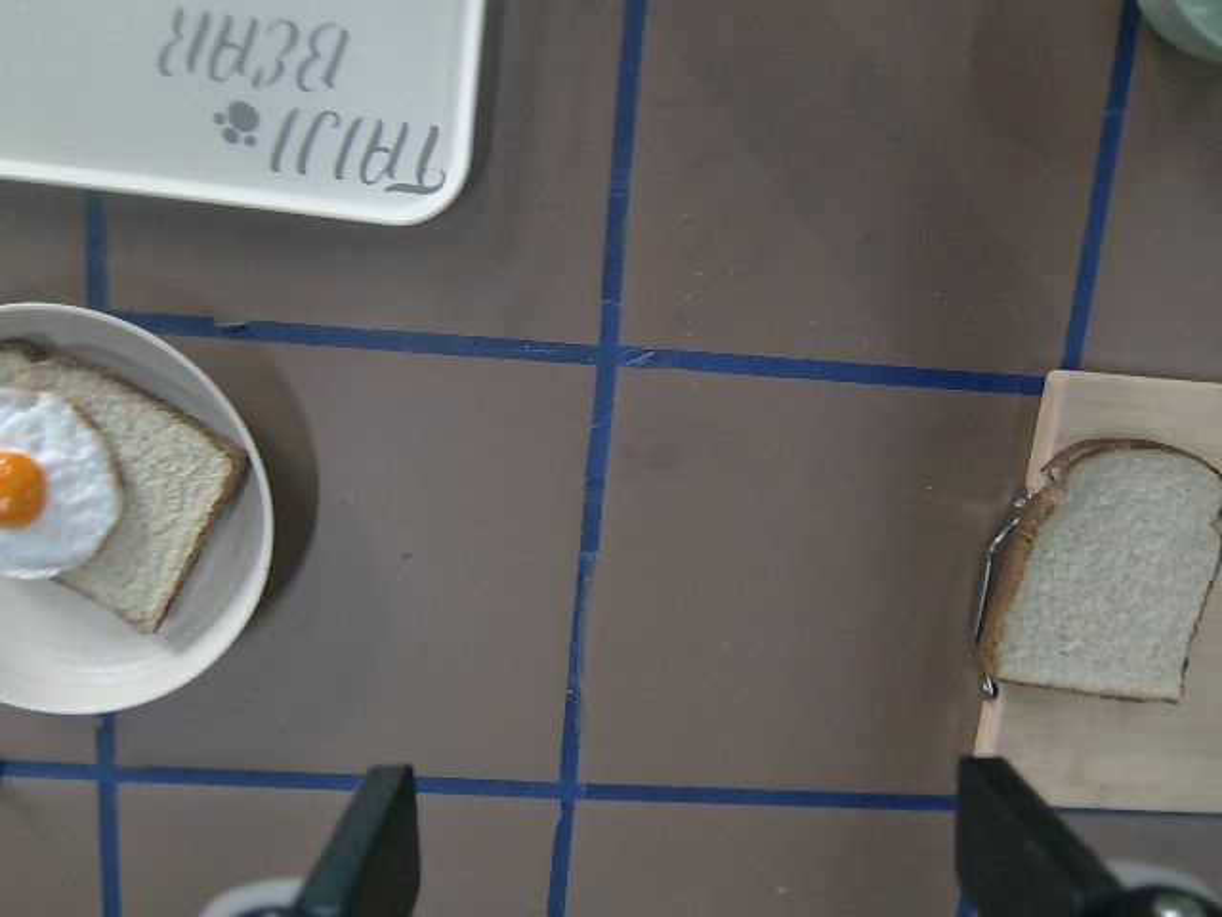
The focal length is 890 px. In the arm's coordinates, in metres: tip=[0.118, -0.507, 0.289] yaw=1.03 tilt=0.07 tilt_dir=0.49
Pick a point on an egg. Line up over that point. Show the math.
Egg: at (62, 491)
Spot straight below the gripper: (602, 486)
Gap right in the image ~ -0.252 m
Gap up in the image ~ 0.012 m
Image right, in the arm's axes = (cos(yaw), sin(yaw)) = (cos(1.03), sin(1.03)) = (0.515, 0.857)
Image up, in the arm's axes = (-sin(yaw), cos(yaw)) = (-0.857, 0.515)
Move = gap right * image right + gap up * image up = -0.252 * (0.515, 0.857) + 0.012 * (-0.857, 0.515) = (-0.140, -0.210) m
Goal = tip + move = (0.118, -0.507) + (-0.140, -0.210) = (-0.022, -0.717) m
Distance to move = sqrt((-0.140)**2 + (-0.210)**2) = 0.252 m
Already lined up (within 0.02 m)? 0.252 >= 0.02, so no
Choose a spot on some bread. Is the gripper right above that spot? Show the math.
Bread: at (1110, 562)
Spot straight below the gripper: (602, 486)
Gap right in the image ~ 0.256 m
Gap up in the image ~ -0.044 m
Image right, in the arm's axes = (cos(yaw), sin(yaw)) = (cos(1.03), sin(1.03)) = (0.515, 0.857)
Image up, in the arm's axes = (-sin(yaw), cos(yaw)) = (-0.857, 0.515)
Move = gap right * image right + gap up * image up = 0.256 * (0.515, 0.857) + (-0.044) * (-0.857, 0.515) = (0.170, 0.197) m
Goal = tip + move = (0.118, -0.507) + (0.170, 0.197) = (0.288, -0.310) m
Distance to move = sqrt(0.170**2 + 0.197**2) = 0.260 m
Lined up (within 0.02 m)? 0.260 >= 0.02, so no
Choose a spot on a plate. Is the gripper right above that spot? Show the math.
Plate: at (69, 658)
Spot straight below the gripper: (602, 486)
Gap right in the image ~ -0.273 m
Gap up in the image ~ -0.078 m
Image right, in the arm's axes = (cos(yaw), sin(yaw)) = (cos(1.03), sin(1.03)) = (0.515, 0.857)
Image up, in the arm's axes = (-sin(yaw), cos(yaw)) = (-0.857, 0.515)
Move = gap right * image right + gap up * image up = -0.273 * (0.515, 0.857) + (-0.078) * (-0.857, 0.515) = (-0.074, -0.274) m
Goal = tip + move = (0.118, -0.507) + (-0.074, -0.274) = (0.044, -0.781) m
Distance to move = sqrt((-0.074)**2 + (-0.274)**2) = 0.284 m
Lined up (within 0.02 m)? 0.284 >= 0.02, so no
